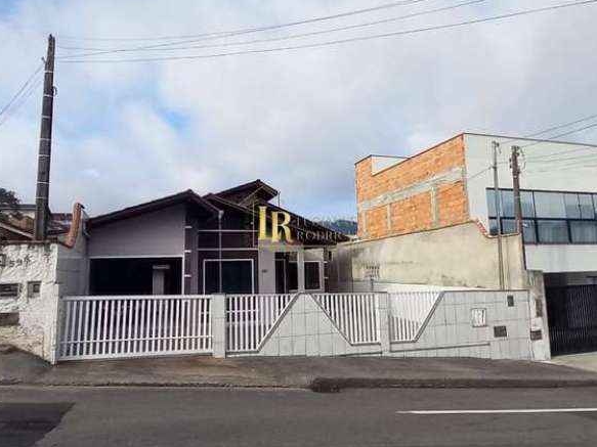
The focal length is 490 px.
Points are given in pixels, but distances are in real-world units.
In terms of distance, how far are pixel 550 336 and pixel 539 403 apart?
7405 millimetres

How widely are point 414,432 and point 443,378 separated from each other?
4.13 metres

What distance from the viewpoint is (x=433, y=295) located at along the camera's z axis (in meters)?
12.7

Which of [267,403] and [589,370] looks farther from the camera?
[589,370]

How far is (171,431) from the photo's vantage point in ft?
18.3

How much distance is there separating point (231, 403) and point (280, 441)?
208cm

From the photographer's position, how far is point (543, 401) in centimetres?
860

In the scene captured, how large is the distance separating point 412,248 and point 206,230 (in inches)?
331

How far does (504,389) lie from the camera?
9921 millimetres

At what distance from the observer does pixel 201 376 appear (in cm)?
869

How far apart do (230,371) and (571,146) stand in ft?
68.4

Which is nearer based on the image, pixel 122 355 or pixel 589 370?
pixel 122 355

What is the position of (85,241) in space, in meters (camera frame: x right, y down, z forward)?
(-6.36, 0.55, 14.63)

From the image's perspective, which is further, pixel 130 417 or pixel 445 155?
pixel 445 155

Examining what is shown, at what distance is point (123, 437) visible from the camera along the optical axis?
5.23 metres

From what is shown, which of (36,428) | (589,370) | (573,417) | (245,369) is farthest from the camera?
(589,370)

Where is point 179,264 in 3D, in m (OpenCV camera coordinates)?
(-4.06, 1.40, 16.72)

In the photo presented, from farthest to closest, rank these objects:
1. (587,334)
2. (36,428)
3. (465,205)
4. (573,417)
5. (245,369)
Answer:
(465,205) > (587,334) > (245,369) > (573,417) > (36,428)

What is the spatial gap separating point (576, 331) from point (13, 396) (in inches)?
601

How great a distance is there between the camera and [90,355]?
9.58 metres

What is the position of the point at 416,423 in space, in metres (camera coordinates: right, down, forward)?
(1.54, 2.62, 6.35)

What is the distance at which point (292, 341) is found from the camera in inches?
432

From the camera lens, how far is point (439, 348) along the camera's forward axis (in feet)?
41.2
